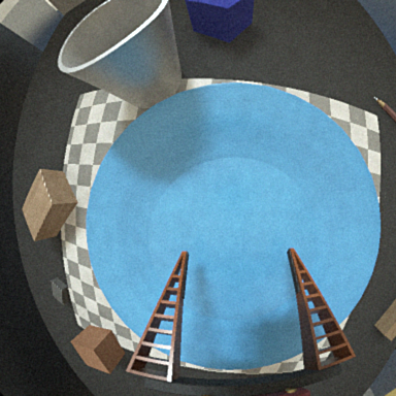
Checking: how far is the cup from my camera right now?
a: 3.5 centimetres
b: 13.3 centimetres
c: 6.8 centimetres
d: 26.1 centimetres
c
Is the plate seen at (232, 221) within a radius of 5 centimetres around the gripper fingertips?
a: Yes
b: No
a
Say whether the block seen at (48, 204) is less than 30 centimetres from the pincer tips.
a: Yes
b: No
a
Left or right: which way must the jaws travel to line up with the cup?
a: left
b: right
a
